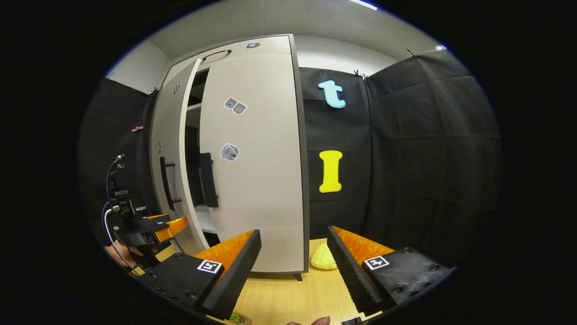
Which of the surface at (269, 201) and the surface at (339, 218) is the camera farther from? Answer in JSON.
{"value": "surface at (339, 218)"}
Say whether the surface at (212, 188) is located less than 500 mm from the camera that shot this. Answer in JSON.
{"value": true}
Checking: how far is the surface at (203, 127) from the surface at (339, 218)? Report lengths in mm. Roughly is fine. Answer in JSON.
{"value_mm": 1091}
Of the surface at (203, 127) and the surface at (206, 208), which has the smaller depth? Answer in JSON.
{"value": "surface at (203, 127)"}
which one is more distant the surface at (255, 69) or the surface at (213, 263)
Answer in JSON.
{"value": "surface at (255, 69)"}
How much distance lies between the surface at (206, 208) and the surface at (269, 201), point to point? Report lengths in mm. Roughly is fine. Answer in JSON.
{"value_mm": 430}
